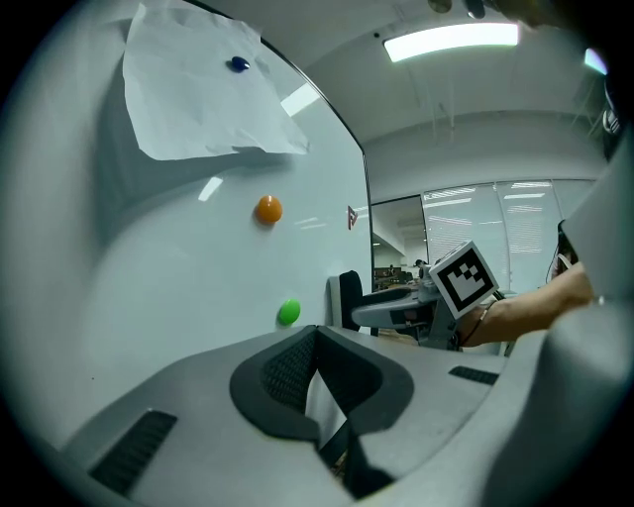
**how far is it the spot at pixel (x=215, y=262) to the spot at pixel (x=419, y=282)
[A] 0.164 metres [B] 0.265 metres**
[B]

**From the camera, how far is the spot at pixel (x=399, y=310)?
[A] 0.331 metres [B] 0.089 metres [C] 0.639 metres [D] 0.172 metres**
[D]

**Which of the spot at pixel (x=256, y=255) and the spot at pixel (x=428, y=203) is at the greater distance from the camera?
[A] the spot at pixel (x=256, y=255) [B] the spot at pixel (x=428, y=203)**
[B]

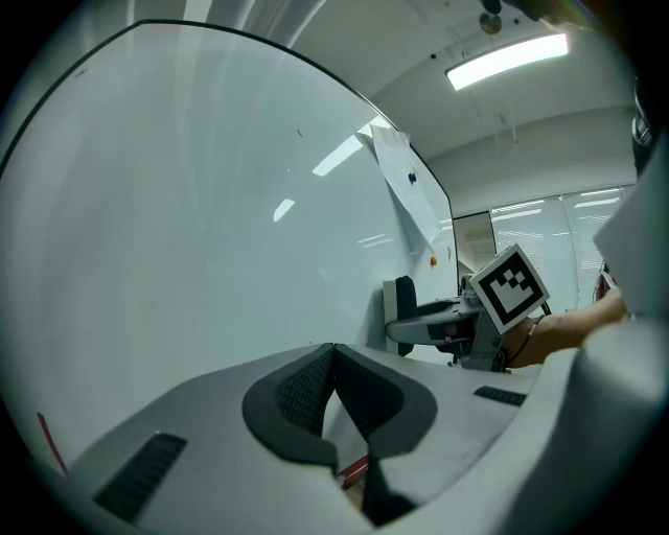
**how far is it the spot at pixel (x=462, y=159) to the spot at pixel (x=454, y=320)
[A] 3.065 metres [B] 6.060 metres [C] 11.980 metres [D] 23.684 metres**
[A]

**From the camera, how far is the spot at pixel (x=454, y=320)?
[A] 0.261 metres [B] 0.460 metres [C] 0.809 metres [D] 0.148 metres**
[D]

**Which of the spot at pixel (x=353, y=364) and the spot at pixel (x=462, y=159) is at the greater distance from the camera?
[A] the spot at pixel (x=353, y=364) [B] the spot at pixel (x=462, y=159)**
[B]

